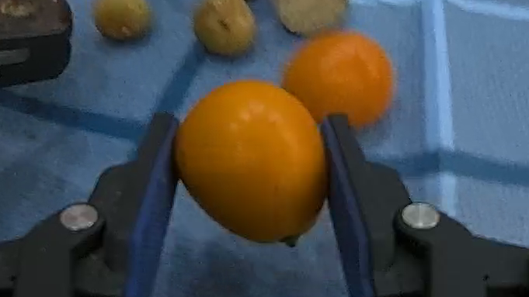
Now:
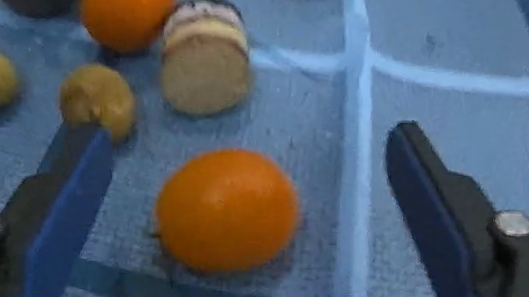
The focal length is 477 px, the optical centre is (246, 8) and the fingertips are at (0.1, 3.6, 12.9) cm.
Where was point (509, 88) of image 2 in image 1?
out of view
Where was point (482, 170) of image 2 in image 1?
out of view
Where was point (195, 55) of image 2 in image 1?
out of view
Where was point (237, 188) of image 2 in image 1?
[349, 55]
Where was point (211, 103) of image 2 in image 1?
[317, 21]
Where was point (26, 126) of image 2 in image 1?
[160, 49]
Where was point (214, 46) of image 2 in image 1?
out of view
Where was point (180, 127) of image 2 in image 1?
[291, 43]
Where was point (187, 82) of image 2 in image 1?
[298, 4]
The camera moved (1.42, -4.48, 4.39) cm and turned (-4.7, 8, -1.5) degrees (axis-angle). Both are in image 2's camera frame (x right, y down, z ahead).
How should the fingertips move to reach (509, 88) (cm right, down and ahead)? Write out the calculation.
Match in image 1: out of view, so can't triangulate
Depth by eye ≈ 18.7 cm
Right of the camera ≈ 11.7 cm
Down from the camera ≈ 3.6 cm
From the fingertips = (right, down, depth) - fingertips = (11.7, 3.6, 18.7) - (0.1, 3.6, 12.9) = (11.6, 0.0, 5.8) cm
If I closed now, would that point be between the fingertips? no
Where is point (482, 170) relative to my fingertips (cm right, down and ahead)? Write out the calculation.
Match in image 1: out of view, so can't triangulate
Depth by eye ≈ 15.4 cm
Right of the camera ≈ 8.8 cm
Down from the camera ≈ 6.0 cm
From the fingertips = (right, down, depth) - fingertips = (8.8, 6.0, 15.4) - (0.1, 3.6, 12.9) = (8.7, 2.4, 2.5) cm
If I closed now, would that point be between the fingertips? no
